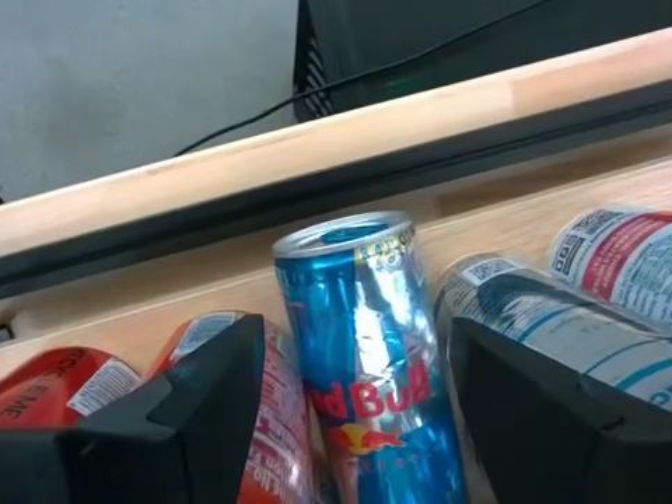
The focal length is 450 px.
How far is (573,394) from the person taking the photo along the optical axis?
68 millimetres

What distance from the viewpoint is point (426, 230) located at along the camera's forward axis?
7.80 inches

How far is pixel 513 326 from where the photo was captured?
0.146 m

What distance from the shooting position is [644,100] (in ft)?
0.709

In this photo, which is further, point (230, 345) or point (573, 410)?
point (230, 345)

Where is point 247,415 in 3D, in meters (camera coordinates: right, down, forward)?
(-0.017, 0.032, 0.087)

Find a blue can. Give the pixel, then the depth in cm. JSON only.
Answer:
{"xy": [370, 349], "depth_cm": 15.1}

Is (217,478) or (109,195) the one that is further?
(109,195)

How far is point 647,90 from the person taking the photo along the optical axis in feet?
0.703

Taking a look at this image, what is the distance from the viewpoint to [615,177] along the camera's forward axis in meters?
0.199

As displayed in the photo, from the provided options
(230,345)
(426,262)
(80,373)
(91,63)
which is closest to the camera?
(230,345)

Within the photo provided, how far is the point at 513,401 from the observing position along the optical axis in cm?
7.9

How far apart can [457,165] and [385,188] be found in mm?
35

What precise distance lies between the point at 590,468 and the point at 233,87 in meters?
1.037

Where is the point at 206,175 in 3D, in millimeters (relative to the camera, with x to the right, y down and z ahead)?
(-64, -38, 222)

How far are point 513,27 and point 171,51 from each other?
0.720 meters

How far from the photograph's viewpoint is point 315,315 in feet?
0.500

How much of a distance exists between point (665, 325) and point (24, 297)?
271mm
